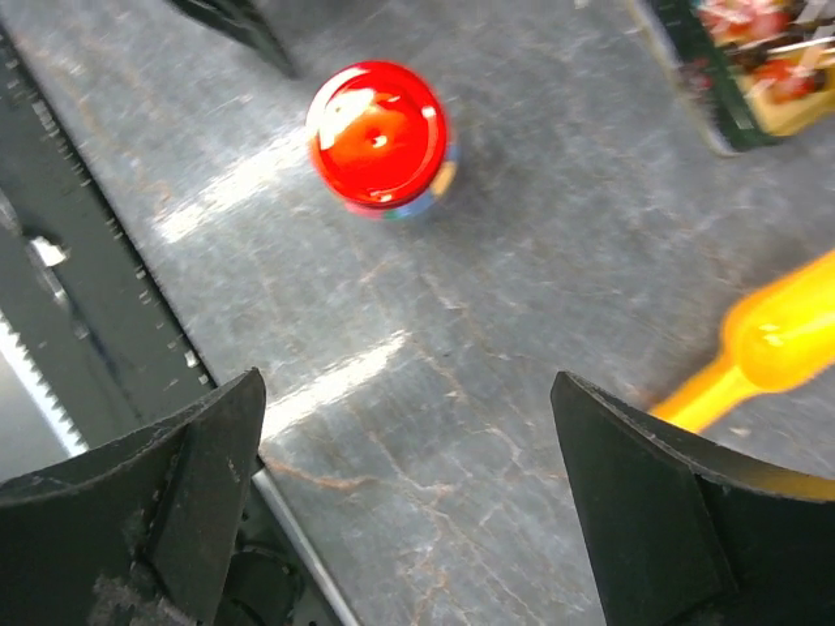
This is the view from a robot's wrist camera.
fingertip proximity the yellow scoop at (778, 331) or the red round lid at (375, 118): the red round lid
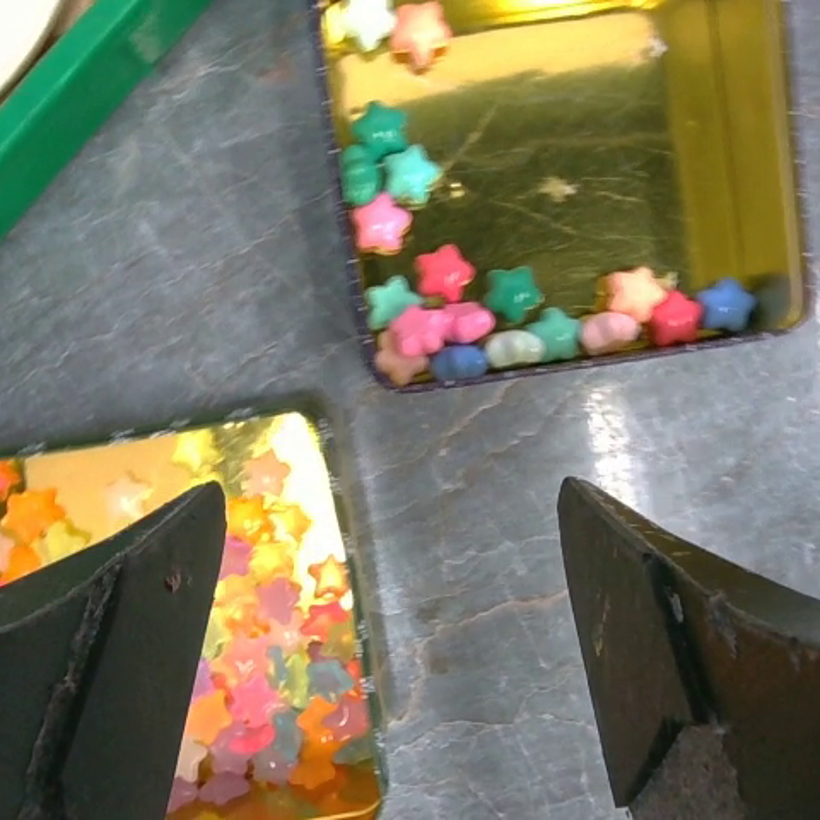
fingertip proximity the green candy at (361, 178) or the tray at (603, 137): the green candy
